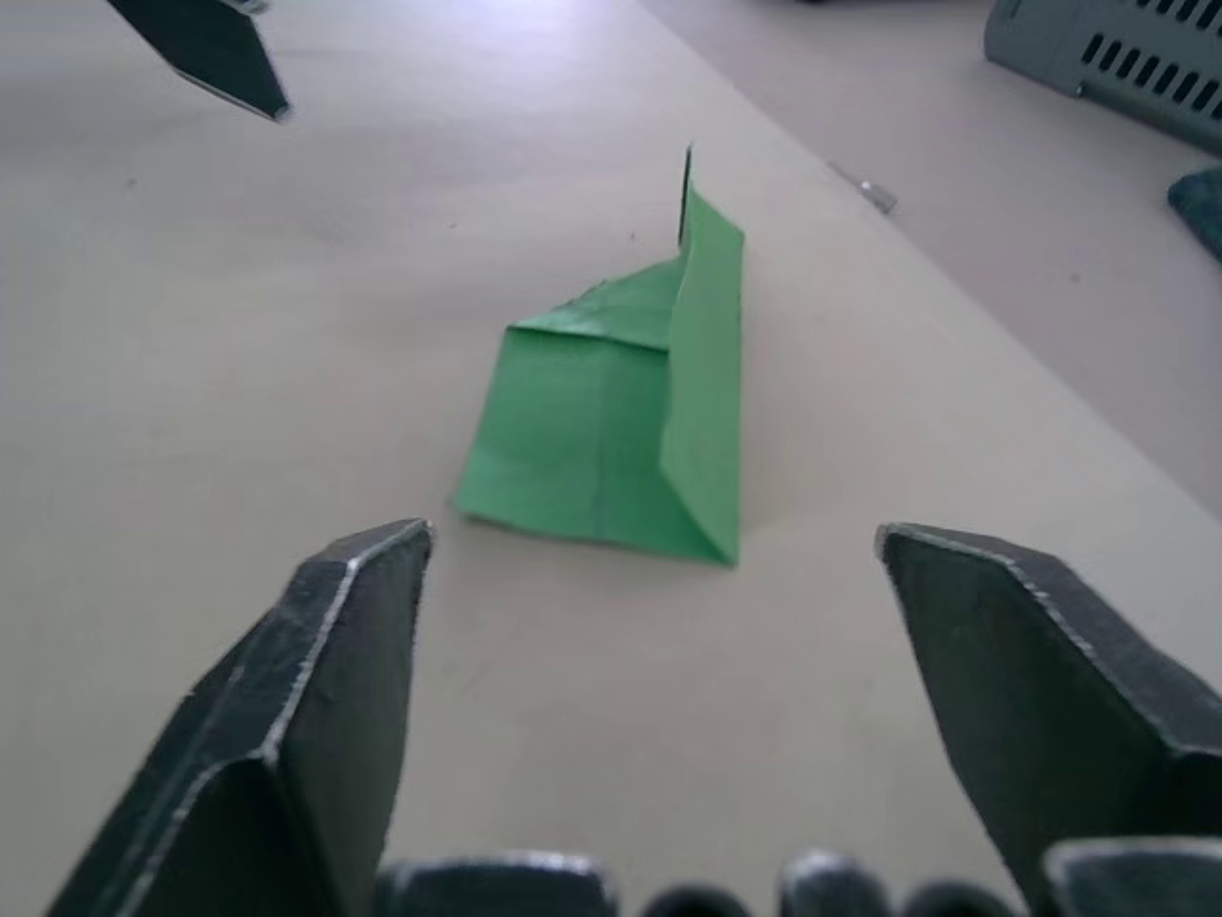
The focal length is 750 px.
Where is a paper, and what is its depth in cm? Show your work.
Location: (608, 425)
Edge pixels: (507, 334), (739, 371)
Apparent size = sqrt((739 - 507)**2 + (371 - 334)**2) = 235 px
Actual size ~ 7.0 cm
Distance from the camera = focal length * actual size / apparent size = 750 * 7.0 / 235 = 22.3 cm
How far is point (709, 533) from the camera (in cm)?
17.8
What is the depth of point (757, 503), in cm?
19.9
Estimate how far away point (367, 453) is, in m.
0.199
